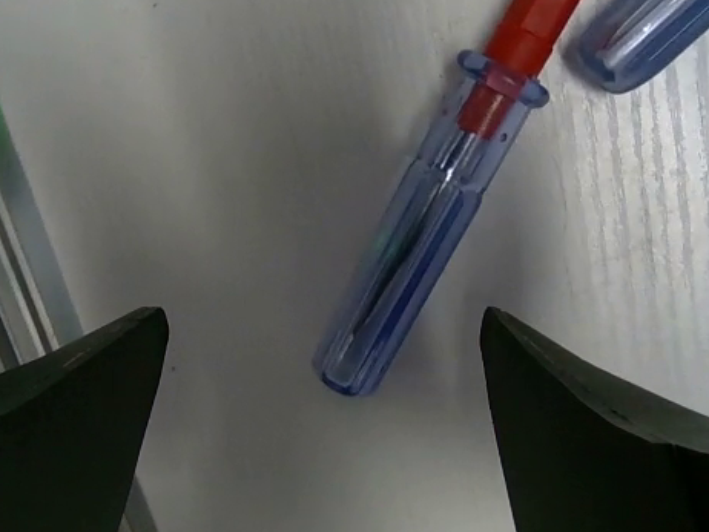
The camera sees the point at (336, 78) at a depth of 6.3 inches.
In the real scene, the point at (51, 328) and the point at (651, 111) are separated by 7.6 inches, point to point.
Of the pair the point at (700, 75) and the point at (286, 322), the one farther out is the point at (286, 322).
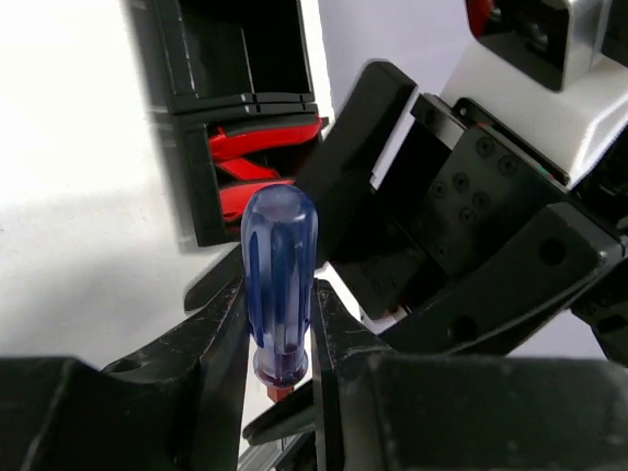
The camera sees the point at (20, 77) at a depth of 11.2 inches.
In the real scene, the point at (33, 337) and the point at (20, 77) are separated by 7.0 inches, point to point.
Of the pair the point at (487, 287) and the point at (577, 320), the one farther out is the point at (577, 320).
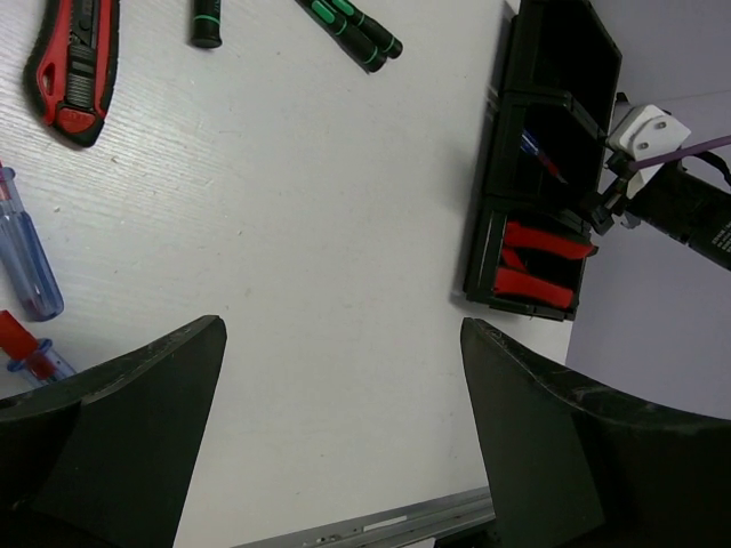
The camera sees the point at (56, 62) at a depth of 9.0 inches.
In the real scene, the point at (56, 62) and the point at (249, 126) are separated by 4.8 inches, point to point.
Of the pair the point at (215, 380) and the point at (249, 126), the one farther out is the point at (249, 126).
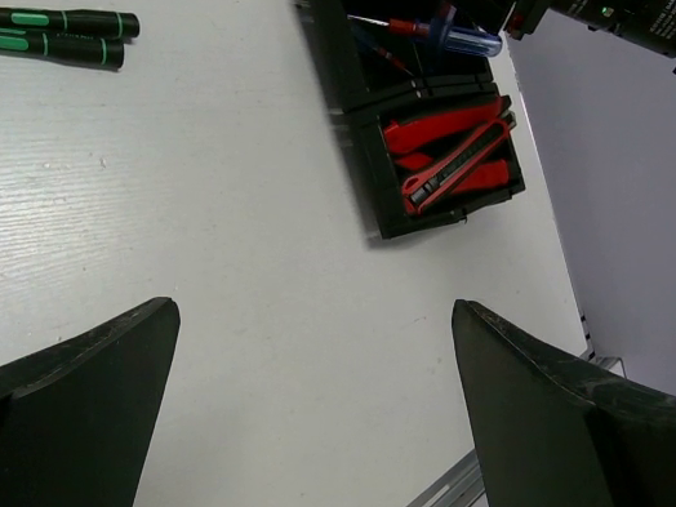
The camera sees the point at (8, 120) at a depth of 12.0 inches.
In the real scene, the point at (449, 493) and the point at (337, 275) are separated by 10.1 inches, point to point.
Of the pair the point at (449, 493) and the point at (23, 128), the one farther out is the point at (449, 493).
